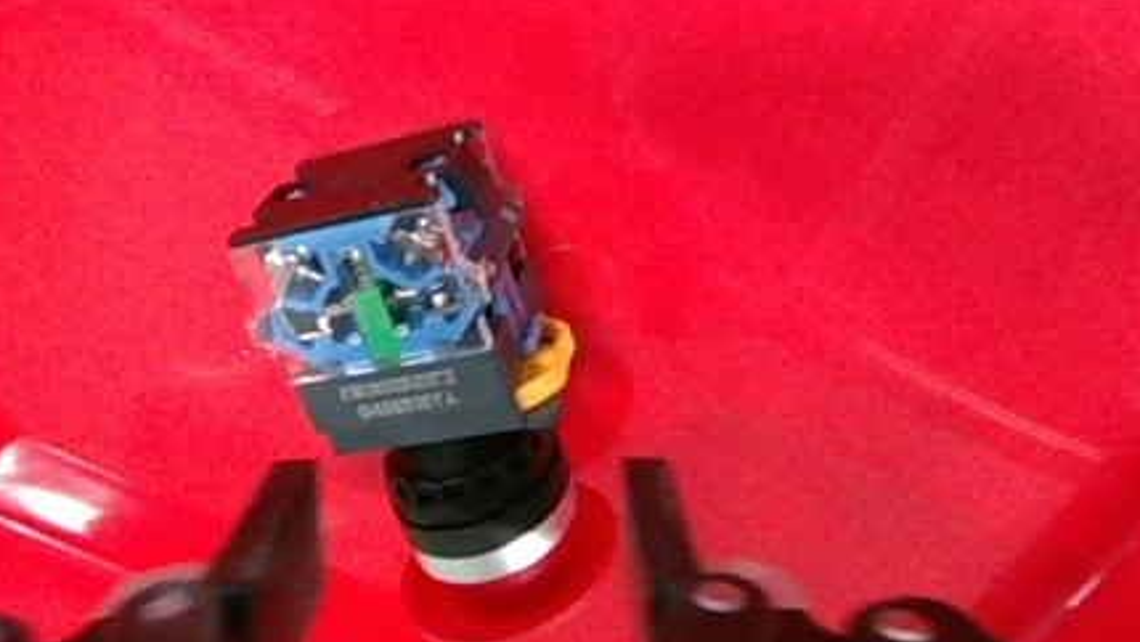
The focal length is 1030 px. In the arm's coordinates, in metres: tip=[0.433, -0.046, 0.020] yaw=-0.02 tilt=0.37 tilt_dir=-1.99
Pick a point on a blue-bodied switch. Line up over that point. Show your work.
Blue-bodied switch: pixel (404, 319)
Where the gripper would land: (471, 559)
Gap right in the picture: about -0.005 m
Gap up in the picture: about 0.050 m
Picture right, in the arm's axes = (cos(yaw), sin(yaw)) = (cos(-0.02), sin(-0.02)) = (1.000, -0.020)
Picture up, in the arm's axes = (-sin(yaw), cos(yaw)) = (0.020, 1.000)
Move = gap right * picture right + gap up * picture up = -0.005 * (1.000, -0.020) + 0.050 * (0.020, 1.000) = (-0.004, 0.050) m
New position = tip + move = (0.433, -0.046) + (-0.004, 0.050) = (0.429, 0.004) m
Distance to move = sqrt((-0.004)^2 + 0.050^2) = 0.050 m
Lined up already (within 0.02 m)? 0.050 >= 0.02, so no
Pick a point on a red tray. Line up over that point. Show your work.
Red tray: pixel (950, 104)
Where the gripper would land: (471, 559)
Gap right in the picture: about 0.069 m
Gap up in the picture: about 0.070 m
Picture right, in the arm's axes = (cos(yaw), sin(yaw)) = (cos(-0.02), sin(-0.02)) = (1.000, -0.020)
Picture up, in the arm's axes = (-sin(yaw), cos(yaw)) = (0.020, 1.000)
Move = gap right * picture right + gap up * picture up = 0.069 * (1.000, -0.020) + 0.070 * (0.020, 1.000) = (0.070, 0.069) m
New position = tip + move = (0.433, -0.046) + (0.070, 0.069) = (0.503, 0.023) m
Distance to move = sqrt(0.070^2 + 0.069^2) = 0.098 m
Lined up already (within 0.02 m)? 0.098 >= 0.02, so no
